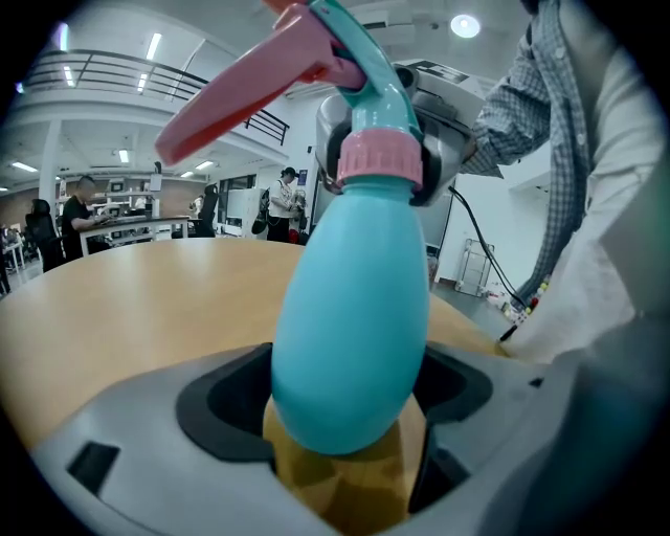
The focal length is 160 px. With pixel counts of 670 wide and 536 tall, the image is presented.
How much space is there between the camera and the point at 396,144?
0.063 m

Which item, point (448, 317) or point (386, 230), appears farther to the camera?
point (448, 317)

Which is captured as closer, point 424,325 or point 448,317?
point 424,325

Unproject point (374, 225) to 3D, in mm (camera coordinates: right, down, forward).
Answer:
(16, -19, 67)

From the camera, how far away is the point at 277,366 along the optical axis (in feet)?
0.238

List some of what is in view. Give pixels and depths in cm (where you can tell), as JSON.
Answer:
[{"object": "turquoise egg-shaped plastic spray bottle", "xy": [351, 313], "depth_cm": 6.2}, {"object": "pink trigger", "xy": [246, 90]}]

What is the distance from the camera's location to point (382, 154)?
2.57 inches

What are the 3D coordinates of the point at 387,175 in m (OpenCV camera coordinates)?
(0.024, -0.045, 0.067)

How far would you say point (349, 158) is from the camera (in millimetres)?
72

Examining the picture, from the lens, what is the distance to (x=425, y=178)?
2.89 inches

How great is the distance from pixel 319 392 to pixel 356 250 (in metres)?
0.066

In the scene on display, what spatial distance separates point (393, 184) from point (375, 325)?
0.216ft

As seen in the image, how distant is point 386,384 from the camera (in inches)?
2.43

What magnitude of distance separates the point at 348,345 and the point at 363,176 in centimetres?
7.8

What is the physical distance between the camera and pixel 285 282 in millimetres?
309

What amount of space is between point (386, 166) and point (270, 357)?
119 millimetres

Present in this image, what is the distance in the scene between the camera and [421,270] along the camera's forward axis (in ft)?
0.229
